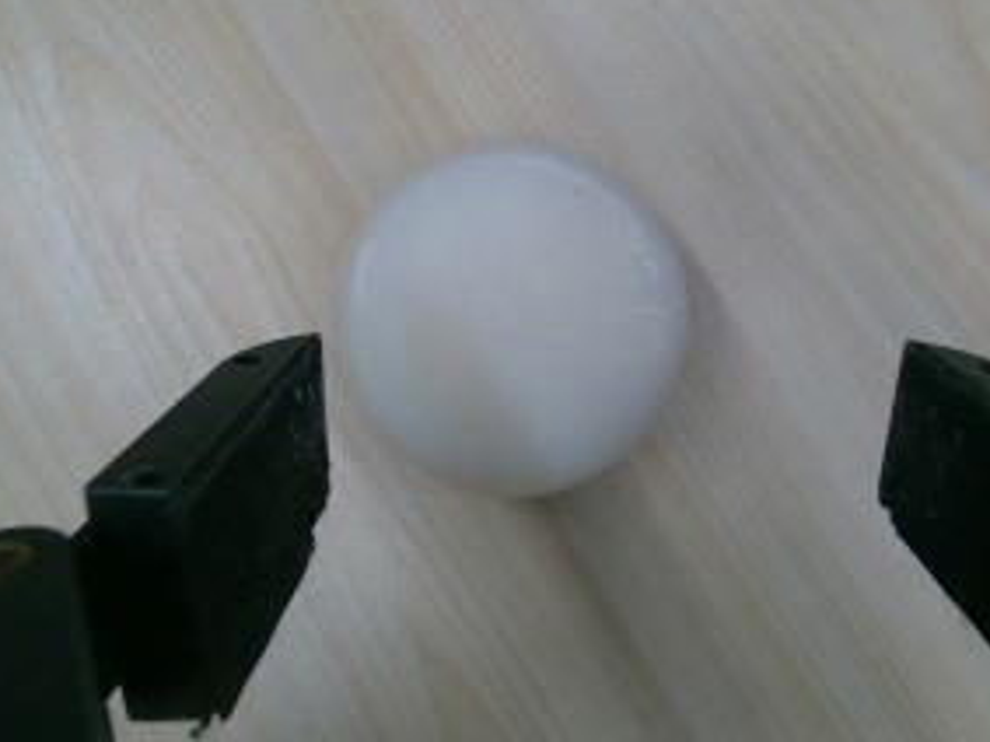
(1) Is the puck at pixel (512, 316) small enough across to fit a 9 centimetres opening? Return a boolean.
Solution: true
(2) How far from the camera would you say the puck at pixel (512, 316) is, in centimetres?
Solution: 13.2 centimetres
